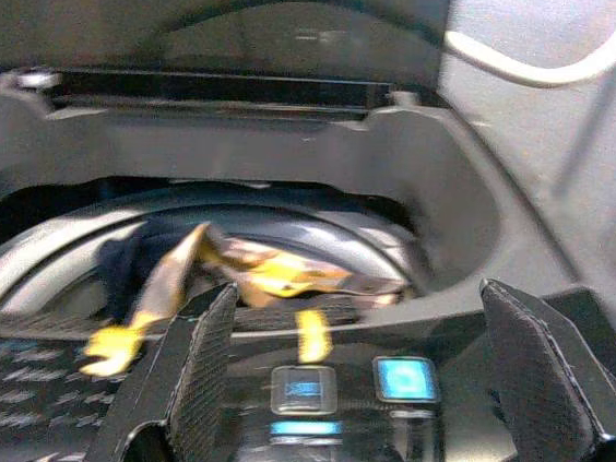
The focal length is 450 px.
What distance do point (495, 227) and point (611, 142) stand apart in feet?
1.551

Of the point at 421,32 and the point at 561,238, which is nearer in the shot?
the point at 561,238

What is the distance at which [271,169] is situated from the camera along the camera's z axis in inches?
17.93

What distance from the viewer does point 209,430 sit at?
3.34 inches

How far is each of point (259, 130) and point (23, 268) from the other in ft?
0.864

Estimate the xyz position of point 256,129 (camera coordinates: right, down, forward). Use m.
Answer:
(-0.050, -0.097, 0.428)

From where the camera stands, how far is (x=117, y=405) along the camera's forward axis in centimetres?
7.0

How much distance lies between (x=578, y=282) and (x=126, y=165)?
0.413 meters

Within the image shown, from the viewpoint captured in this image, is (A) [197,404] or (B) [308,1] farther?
(B) [308,1]

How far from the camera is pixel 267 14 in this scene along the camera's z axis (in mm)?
401

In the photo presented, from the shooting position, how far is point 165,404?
0.225 feet

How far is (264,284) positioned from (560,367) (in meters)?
0.361

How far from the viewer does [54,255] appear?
43.9 centimetres

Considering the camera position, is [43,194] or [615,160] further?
[615,160]

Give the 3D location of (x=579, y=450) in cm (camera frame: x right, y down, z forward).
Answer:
(4.1, 3.4, 6.7)

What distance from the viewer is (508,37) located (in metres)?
0.541

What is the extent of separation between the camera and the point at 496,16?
1.731 ft

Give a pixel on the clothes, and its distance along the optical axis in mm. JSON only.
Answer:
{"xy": [265, 271], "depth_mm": 436}
